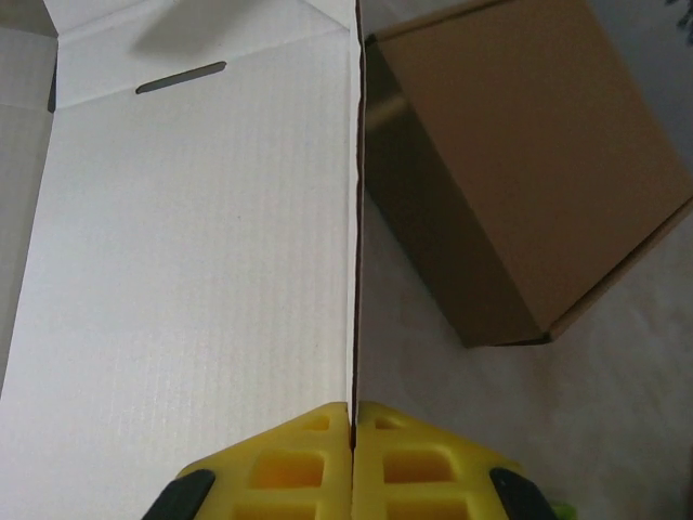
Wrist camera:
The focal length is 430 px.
Q1. How far from the camera would you say the paper box near [195, 271] is?
A. 13.7 cm
B. 20.6 cm
C. 9.1 cm
A1. A

Q2. The spot at pixel [526, 183] further away than the spot at pixel [293, 198]?
A. Yes
B. No
A2. A

Q3. Need depth of the spot at pixel [252, 59] from the camera.
A. 7.3 cm
B. 31.7 cm
C. 15.2 cm
A3. C

Q4. How far is the brown cardboard box near [520, 184] from where the picture was taken?
A. 19.0 cm
B. 33.8 cm
A4. A

Q5. What distance is the spot at pixel [433, 245] from the camera at?
A. 10.8 cm
B. 5.8 cm
C. 20.3 cm
A5. C

